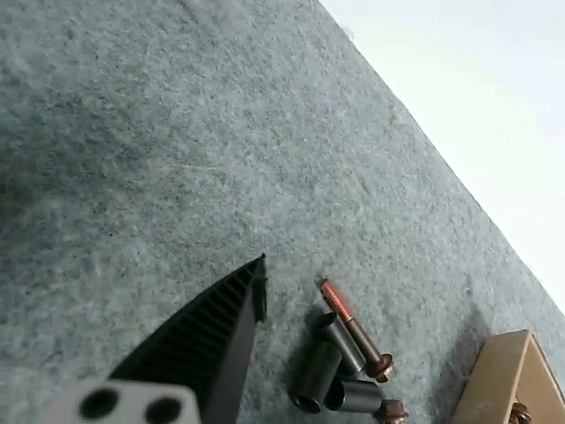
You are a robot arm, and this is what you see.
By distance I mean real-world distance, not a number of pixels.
The distance from the spot at pixel <502, 381> to the spot at pixel <11, 409> is 33 centimeters.
The 3D distance between the spot at pixel <348, 367> and the spot at pixel <91, 180> comes to 17 centimeters.
From the viewpoint of this photo, the spot at pixel <94, 356> is 15 centimeters away.
Looking at the spot at pixel <348, 367> and the spot at pixel <11, 409>, the one further back is the spot at pixel <348, 367>.
